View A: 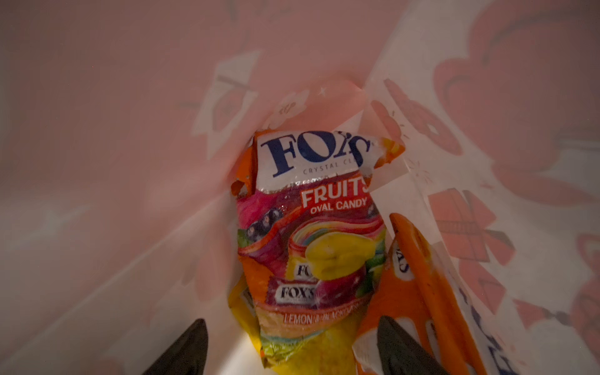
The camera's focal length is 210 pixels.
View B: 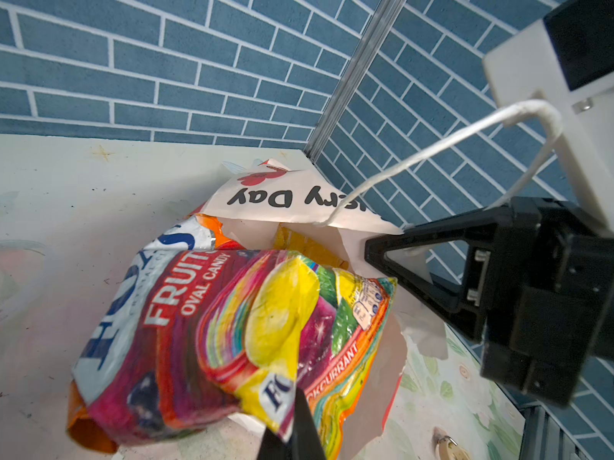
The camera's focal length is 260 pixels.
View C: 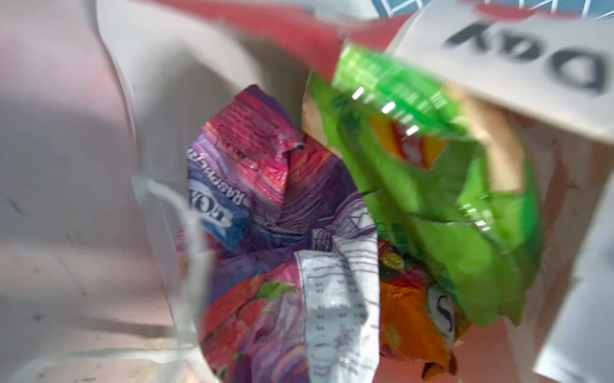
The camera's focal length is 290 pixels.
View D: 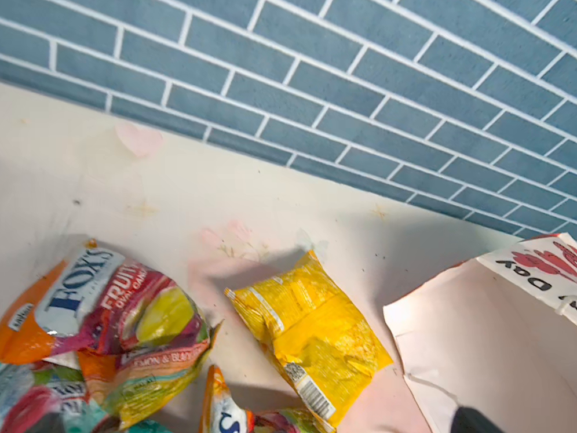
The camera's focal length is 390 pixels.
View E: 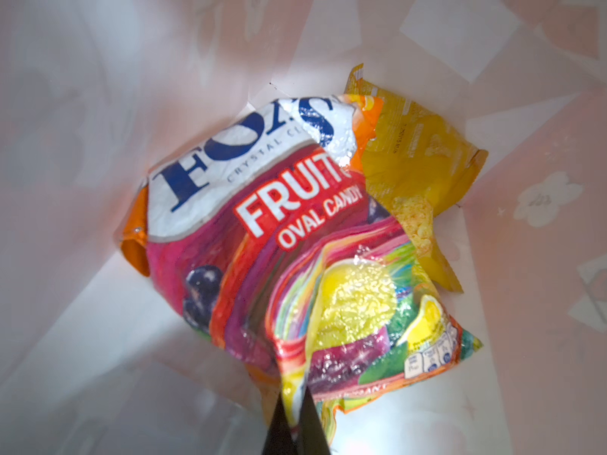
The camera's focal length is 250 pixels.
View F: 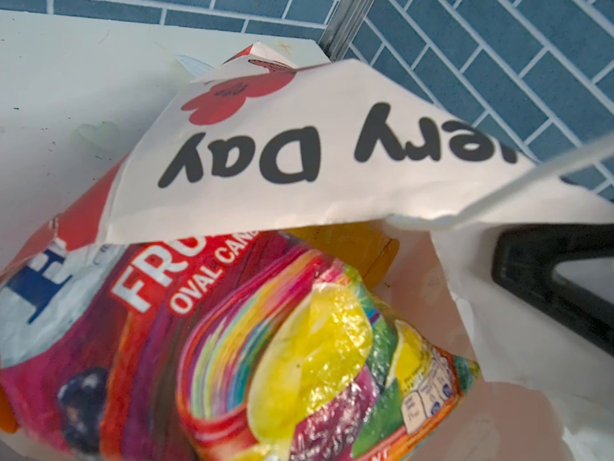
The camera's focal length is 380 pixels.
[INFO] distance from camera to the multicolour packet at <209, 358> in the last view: 80 mm
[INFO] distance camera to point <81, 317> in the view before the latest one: 113 mm
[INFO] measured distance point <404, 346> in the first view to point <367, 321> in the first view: 57 mm
